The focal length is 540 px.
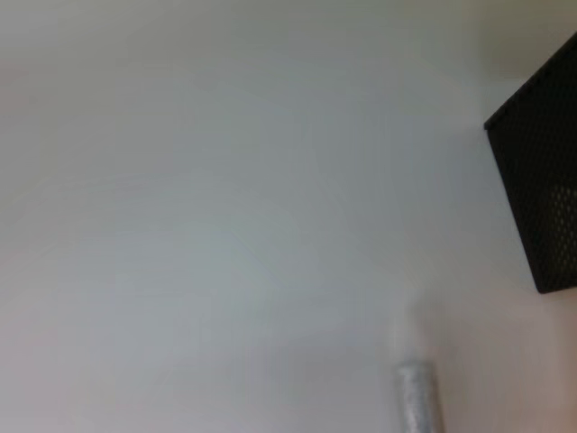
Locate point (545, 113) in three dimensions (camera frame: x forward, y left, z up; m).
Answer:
(0.181, -0.083, 0.034)

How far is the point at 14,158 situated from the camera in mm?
199

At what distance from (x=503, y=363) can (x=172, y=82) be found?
6.36 inches

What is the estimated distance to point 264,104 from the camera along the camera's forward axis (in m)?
0.215

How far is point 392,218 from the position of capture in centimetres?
20.8

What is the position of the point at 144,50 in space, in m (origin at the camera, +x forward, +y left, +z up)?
(0.215, 0.058, 0.066)

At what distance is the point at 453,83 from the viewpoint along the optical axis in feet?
0.741

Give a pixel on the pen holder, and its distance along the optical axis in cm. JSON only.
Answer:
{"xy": [541, 203], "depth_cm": 19.3}

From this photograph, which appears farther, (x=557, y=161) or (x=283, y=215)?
(x=283, y=215)

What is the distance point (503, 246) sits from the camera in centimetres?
21.0

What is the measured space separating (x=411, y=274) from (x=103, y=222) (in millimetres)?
114

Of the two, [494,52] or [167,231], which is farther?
[494,52]

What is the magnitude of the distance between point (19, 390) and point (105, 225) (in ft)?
0.196

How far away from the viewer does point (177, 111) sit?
0.688 feet

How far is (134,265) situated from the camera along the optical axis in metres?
0.193

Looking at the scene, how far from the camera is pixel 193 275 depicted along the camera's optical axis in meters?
0.195

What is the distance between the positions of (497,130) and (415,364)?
9.5 cm

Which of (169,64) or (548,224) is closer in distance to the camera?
(548,224)
